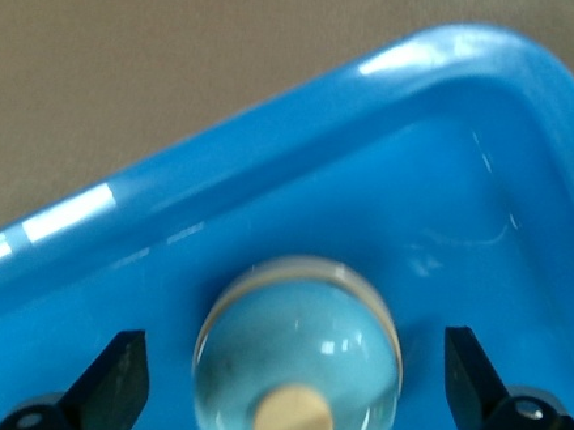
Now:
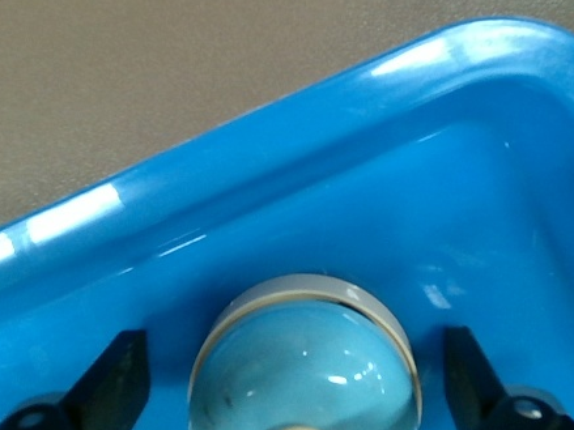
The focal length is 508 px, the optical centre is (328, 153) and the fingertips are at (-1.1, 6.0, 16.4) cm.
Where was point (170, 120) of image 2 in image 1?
[171, 120]
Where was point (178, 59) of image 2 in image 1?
[177, 64]
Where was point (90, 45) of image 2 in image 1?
[97, 52]
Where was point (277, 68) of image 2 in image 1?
[268, 71]
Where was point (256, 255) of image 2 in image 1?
[251, 241]
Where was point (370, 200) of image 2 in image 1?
[355, 188]
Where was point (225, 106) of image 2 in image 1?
[221, 106]
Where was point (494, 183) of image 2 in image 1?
[466, 173]
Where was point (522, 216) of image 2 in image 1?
[491, 203]
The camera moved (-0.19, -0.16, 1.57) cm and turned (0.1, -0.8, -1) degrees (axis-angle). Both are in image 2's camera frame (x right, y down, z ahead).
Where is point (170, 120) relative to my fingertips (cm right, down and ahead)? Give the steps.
Match in image 1: (171, 120)
Lens distortion: small
Without the rotation = (171, 120) rotated by (-0.1, 0.8, 1) degrees = (179, 118)
Disparity in x = 179 - 170 = 9 px, too small to triangulate
Depth ≈ 15.0 cm
Right of the camera = (x - centre x) · depth / focal length = (170 - 328) · 15.0 / 508 = -4.7 cm
Down from the camera = (y - centre y) · depth / focal length = (120 - 153) · 15.0 / 508 = -1.0 cm
From the fingertips = (right, down, depth) - fingertips = (-4.7, -1.0, 15.0) - (-1.1, 6.0, 16.4) = (-3.6, -7.0, -1.4) cm
If I closed now, would that point be between the fingertips? no
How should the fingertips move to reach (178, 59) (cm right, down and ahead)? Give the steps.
Match in image 1: (177, 64)
Lens distortion: small
Without the rotation = (177, 64) rotated by (-0.1, 0.8, 1) degrees = (186, 63)
Disparity in x = 186 - 178 = 8 px, too small to triangulate
Depth ≈ 14.9 cm
Right of the camera = (x - centre x) · depth / focal length = (178 - 328) · 14.9 / 508 = -4.4 cm
Down from the camera = (y - centre y) · depth / focal length = (59 - 153) · 14.9 / 508 = -2.8 cm
From the fingertips = (right, down, depth) - fingertips = (-4.4, -2.8, 14.9) - (-1.1, 6.0, 16.4) = (-3.3, -8.8, -1.5) cm
If I closed now, would that point be between the fingertips? no
